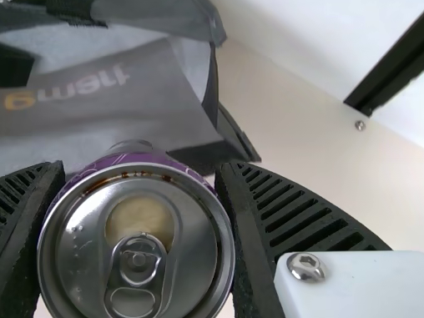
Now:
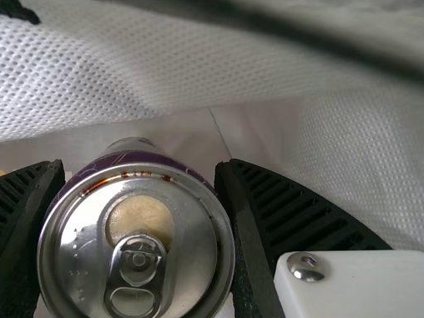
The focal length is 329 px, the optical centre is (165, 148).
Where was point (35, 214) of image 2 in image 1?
on the gripper
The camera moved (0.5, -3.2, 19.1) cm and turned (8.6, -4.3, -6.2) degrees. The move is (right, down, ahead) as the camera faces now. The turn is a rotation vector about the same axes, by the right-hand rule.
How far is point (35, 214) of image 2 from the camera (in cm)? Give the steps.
Match in image 1: it moves with the camera, so can't triangulate
Depth: about 9.0 cm
